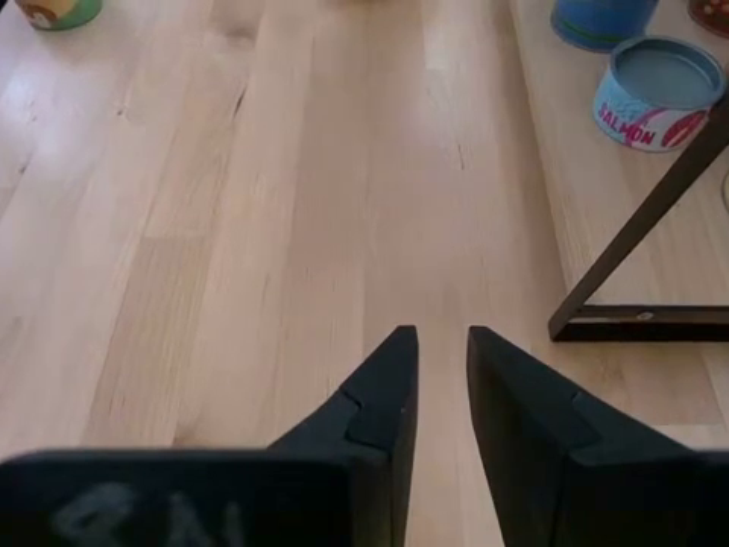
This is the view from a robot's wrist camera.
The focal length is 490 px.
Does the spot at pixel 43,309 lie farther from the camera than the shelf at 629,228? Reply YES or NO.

YES.

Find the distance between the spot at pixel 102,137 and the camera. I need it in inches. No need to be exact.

15 inches.

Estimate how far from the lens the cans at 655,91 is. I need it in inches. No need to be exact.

11 inches.

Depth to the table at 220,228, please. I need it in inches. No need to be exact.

13 inches.

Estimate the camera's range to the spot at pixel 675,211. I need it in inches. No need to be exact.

10 inches.

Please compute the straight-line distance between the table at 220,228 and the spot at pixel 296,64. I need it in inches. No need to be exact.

7 inches.

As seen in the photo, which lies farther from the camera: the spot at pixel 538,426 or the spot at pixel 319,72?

The spot at pixel 319,72.

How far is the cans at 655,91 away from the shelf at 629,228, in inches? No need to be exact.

6 inches.

